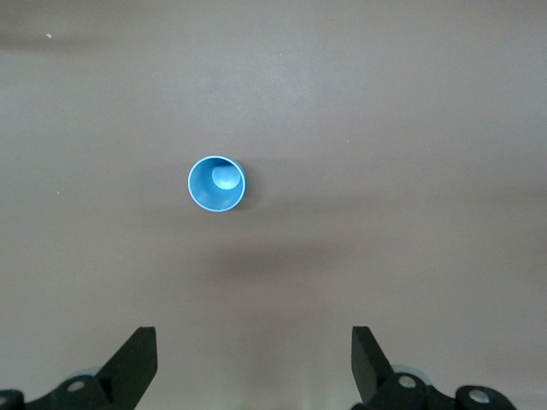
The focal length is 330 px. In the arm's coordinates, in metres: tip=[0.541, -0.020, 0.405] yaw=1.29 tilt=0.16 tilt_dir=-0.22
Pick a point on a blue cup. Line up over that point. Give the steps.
Blue cup: at (217, 184)
Where the gripper would land: (267, 187)
Offset right in the picture ≈ -0.084 m
Offset up in the picture ≈ 0.008 m
Picture right, in the arm's axes = (cos(yaw), sin(yaw)) = (cos(1.29), sin(1.29)) = (0.277, 0.961)
Picture up, in the arm's axes = (-sin(yaw), cos(yaw)) = (-0.961, 0.277)
Move = offset right * picture right + offset up * picture up = -0.084 * (0.277, 0.961) + 0.008 * (-0.961, 0.277) = (-0.031, -0.079) m
Target = tip + move = (0.541, -0.020) + (-0.031, -0.079) = (0.510, -0.099) m
Length of the move = sqrt((-0.031)^2 + (-0.079)^2) = 0.085 m
Lined up already (within 0.02 m)? 0.085 >= 0.02, so no
